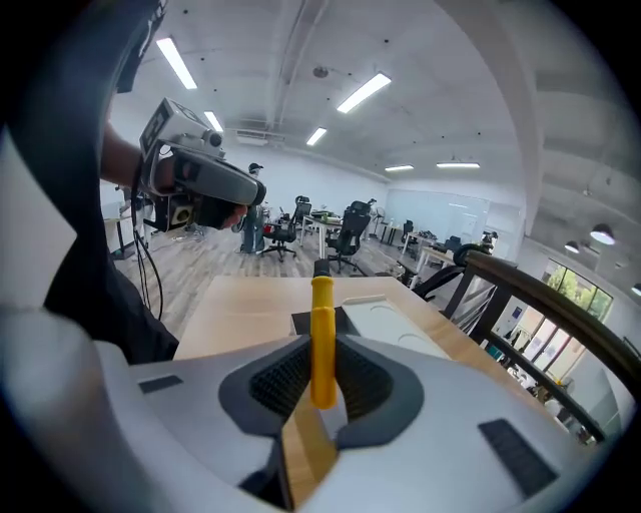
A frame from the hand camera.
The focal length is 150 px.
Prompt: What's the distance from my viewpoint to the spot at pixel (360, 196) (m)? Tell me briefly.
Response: About 5.46 metres from the camera.

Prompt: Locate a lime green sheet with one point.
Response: There isn't a lime green sheet in this view.

